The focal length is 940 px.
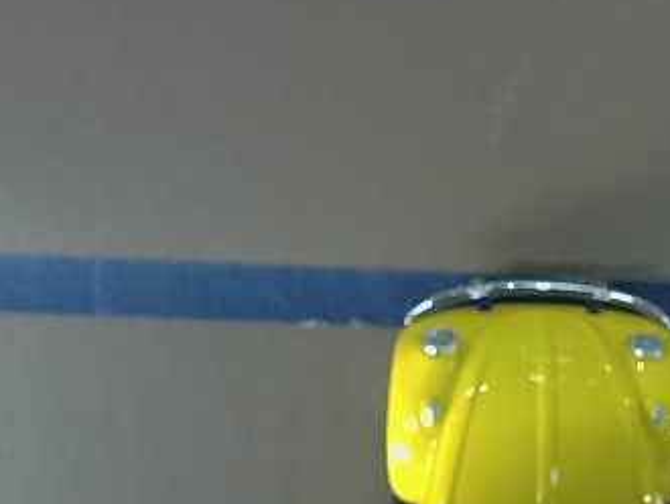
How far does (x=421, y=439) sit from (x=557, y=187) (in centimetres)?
4.9

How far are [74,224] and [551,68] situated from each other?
0.085 metres

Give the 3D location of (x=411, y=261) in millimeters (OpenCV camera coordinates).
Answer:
(13, 2, 164)

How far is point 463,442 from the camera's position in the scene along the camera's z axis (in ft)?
0.461

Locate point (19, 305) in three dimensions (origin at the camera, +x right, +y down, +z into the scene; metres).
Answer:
(-0.055, 0.010, 0.172)

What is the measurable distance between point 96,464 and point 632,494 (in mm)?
95

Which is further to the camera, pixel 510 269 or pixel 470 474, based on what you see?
pixel 510 269

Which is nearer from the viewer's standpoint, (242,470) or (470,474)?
(470,474)

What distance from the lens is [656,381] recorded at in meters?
0.142

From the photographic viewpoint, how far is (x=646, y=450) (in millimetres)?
137

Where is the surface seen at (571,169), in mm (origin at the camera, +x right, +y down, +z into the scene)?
(40, -14, 158)

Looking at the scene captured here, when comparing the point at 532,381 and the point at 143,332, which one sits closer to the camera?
the point at 532,381

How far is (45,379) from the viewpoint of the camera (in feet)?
0.570

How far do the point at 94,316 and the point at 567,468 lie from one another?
3.40 inches

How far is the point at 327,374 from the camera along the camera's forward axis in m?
0.168

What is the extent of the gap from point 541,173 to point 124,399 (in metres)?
0.084

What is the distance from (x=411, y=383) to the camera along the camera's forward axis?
148 millimetres

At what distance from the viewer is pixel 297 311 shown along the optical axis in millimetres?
167

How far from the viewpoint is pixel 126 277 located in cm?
16.9

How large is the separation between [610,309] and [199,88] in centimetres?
7.7

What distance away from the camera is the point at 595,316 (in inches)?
5.88
